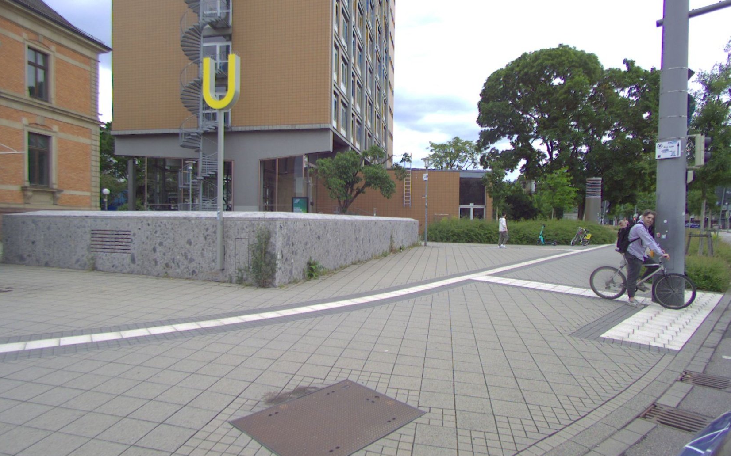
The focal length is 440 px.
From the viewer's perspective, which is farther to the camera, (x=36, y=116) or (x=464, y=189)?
(x=464, y=189)

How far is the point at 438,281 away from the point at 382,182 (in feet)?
66.6

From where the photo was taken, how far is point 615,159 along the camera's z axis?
46834mm

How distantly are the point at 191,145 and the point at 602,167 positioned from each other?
37932 millimetres

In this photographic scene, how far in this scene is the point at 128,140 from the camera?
1347 inches

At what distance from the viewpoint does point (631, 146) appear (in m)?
42.0

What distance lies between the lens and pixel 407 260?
554 inches

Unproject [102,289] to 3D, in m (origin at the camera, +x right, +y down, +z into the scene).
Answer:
(-4.66, 1.05, 7.60)

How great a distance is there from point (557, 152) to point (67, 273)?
46194 millimetres

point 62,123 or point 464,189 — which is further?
point 464,189

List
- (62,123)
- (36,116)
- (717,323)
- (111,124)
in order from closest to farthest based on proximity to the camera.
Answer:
(717,323)
(36,116)
(62,123)
(111,124)

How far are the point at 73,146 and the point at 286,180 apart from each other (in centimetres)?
1578

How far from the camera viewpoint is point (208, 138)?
108ft

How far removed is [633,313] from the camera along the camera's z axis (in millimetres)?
7555

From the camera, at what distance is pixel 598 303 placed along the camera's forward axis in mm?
8196

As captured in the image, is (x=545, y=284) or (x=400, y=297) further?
(x=545, y=284)

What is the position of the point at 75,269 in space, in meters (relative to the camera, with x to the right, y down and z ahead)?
(-6.81, 0.93, 10.05)

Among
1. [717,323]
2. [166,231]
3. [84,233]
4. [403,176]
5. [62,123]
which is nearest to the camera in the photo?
[717,323]

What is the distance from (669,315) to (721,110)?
10404 mm

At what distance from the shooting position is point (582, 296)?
881 cm

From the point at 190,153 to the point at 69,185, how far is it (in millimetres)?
10774

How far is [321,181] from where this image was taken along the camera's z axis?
29.2 m

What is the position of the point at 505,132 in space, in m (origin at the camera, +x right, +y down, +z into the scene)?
(17.56, -11.52, 55.94)
